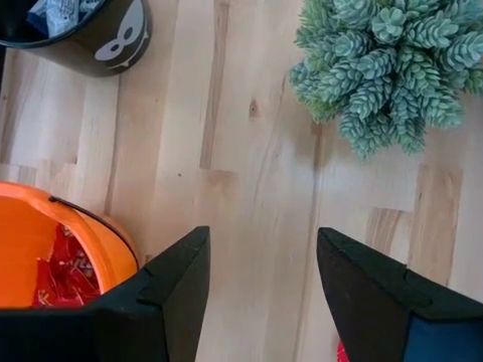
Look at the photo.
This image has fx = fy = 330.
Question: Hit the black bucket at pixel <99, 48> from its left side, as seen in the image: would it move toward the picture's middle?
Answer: Yes

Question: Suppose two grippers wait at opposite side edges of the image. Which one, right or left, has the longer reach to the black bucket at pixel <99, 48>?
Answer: Right

